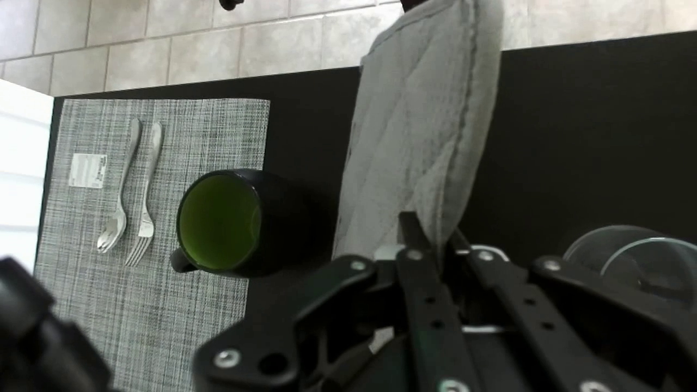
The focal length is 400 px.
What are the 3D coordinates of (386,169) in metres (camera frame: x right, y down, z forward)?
(0.016, -0.013, 0.182)

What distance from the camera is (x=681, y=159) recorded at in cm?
32.7

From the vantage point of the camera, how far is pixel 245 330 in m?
0.09

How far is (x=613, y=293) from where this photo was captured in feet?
0.35

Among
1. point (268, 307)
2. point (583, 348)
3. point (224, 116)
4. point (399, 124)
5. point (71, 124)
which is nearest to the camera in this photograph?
point (583, 348)

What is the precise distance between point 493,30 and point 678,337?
4.39 inches

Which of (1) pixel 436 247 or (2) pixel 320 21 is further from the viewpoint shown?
(2) pixel 320 21

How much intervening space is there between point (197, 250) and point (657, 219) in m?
0.39

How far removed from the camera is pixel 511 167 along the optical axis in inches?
14.48

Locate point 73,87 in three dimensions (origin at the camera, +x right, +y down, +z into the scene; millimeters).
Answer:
(-1155, -457, 1666)

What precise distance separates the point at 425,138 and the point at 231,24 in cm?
148.3

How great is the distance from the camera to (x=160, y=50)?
1536 mm

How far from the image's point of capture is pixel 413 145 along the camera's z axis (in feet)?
0.56

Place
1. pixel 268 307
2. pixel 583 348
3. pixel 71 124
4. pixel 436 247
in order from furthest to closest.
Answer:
pixel 71 124, pixel 436 247, pixel 268 307, pixel 583 348

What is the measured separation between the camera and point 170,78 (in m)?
1.51

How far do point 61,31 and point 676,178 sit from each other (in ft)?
7.14

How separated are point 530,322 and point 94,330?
57.0cm

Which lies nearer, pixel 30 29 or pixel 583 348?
pixel 583 348

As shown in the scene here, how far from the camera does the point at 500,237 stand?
365 mm

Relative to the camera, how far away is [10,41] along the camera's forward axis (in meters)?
1.83

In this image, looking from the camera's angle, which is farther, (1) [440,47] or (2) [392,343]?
(1) [440,47]

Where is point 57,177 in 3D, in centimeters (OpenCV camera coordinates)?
(-40.5, -2.7, 55.3)
